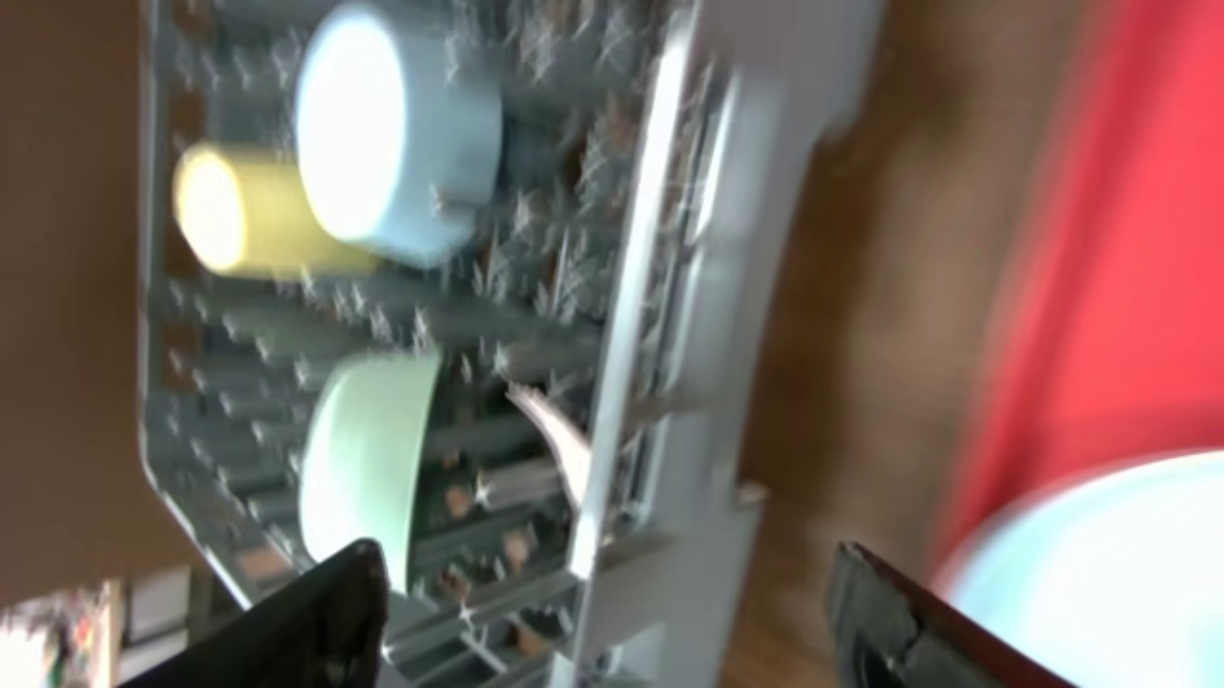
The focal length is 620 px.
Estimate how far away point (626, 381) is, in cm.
17.8
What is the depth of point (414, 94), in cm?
25.9
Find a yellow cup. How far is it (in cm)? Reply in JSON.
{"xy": [257, 237], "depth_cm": 31.0}
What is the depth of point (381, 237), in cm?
28.6
